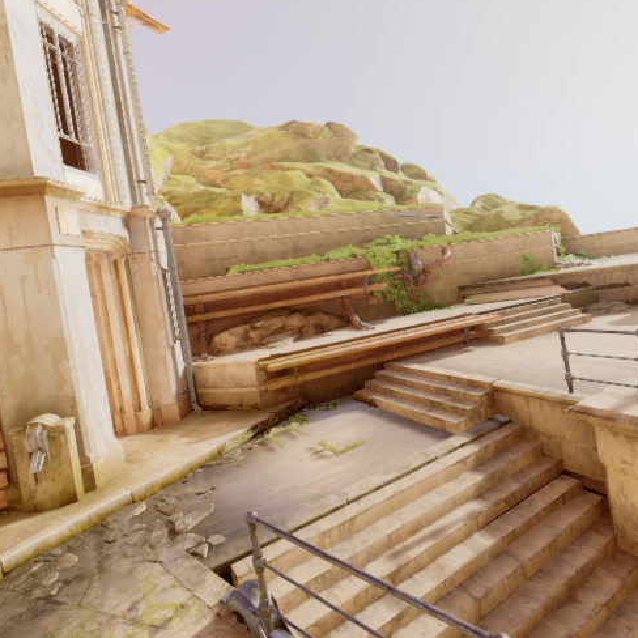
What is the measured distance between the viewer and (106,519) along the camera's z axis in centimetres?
589

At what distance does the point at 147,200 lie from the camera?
30.6ft

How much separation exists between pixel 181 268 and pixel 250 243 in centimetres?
207

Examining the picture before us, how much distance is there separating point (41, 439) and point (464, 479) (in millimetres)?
5745

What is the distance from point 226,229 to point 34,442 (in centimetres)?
764

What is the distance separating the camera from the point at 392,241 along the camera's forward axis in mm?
13850

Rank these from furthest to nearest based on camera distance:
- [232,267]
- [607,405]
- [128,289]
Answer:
1. [232,267]
2. [128,289]
3. [607,405]

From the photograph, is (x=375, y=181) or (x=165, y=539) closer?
(x=165, y=539)

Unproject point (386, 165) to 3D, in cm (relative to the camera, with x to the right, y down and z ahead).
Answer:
(457, -1037, 2700)

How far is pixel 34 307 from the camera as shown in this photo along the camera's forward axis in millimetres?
6273

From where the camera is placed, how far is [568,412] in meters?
5.23

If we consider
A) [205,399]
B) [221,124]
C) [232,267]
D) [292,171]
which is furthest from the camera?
[221,124]

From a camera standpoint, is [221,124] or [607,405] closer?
[607,405]

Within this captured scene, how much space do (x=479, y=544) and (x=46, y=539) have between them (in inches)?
203

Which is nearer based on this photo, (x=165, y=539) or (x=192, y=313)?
(x=165, y=539)

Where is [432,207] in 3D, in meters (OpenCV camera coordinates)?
(4.25, -4.21, 15.03)

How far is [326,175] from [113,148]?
14.7 metres

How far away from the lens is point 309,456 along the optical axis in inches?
271

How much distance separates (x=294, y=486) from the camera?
602 cm

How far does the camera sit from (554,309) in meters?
10.9

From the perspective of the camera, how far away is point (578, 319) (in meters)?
10.4

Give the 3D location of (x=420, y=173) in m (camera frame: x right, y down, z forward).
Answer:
(6.99, -10.05, 27.44)

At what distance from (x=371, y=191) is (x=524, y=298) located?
40.0 feet
